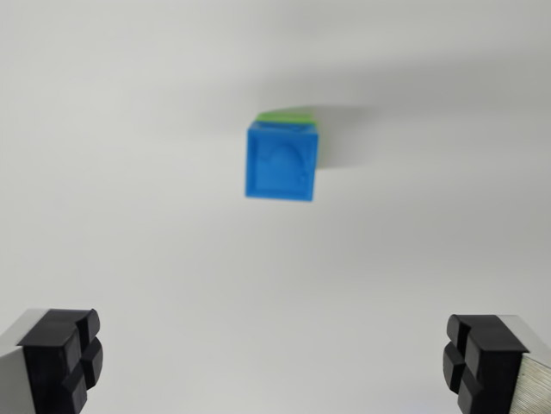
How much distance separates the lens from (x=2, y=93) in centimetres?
42.5

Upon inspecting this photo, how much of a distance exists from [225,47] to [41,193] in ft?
0.80

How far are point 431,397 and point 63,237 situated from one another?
0.46m

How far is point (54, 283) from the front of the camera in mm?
484

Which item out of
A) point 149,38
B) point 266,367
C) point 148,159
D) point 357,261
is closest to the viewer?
point 149,38

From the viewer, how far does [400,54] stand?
41.0cm

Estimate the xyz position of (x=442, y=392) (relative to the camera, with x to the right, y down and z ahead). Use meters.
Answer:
(0.188, 0.216, 0.518)

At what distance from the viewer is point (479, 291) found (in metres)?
0.48

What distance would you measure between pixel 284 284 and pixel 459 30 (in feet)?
1.00

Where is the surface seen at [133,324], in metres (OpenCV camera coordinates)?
(-0.170, 0.132, 0.498)

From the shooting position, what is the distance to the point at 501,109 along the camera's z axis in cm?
42.3

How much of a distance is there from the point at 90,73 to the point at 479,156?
38.7 cm

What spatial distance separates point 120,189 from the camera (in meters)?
0.45

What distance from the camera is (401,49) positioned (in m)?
0.41

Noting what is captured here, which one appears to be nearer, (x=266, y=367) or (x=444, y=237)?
(x=444, y=237)

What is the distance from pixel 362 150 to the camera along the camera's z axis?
17.18 inches

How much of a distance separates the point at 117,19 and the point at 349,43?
0.21m

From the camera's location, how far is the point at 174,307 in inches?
19.31

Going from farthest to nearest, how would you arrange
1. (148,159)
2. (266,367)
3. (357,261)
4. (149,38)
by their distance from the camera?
1. (266,367)
2. (357,261)
3. (148,159)
4. (149,38)

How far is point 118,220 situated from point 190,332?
0.15 metres

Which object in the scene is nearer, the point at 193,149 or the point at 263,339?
the point at 193,149

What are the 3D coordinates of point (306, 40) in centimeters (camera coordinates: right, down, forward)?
(2.2, -15.6, 40.8)

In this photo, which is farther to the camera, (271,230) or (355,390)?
(355,390)
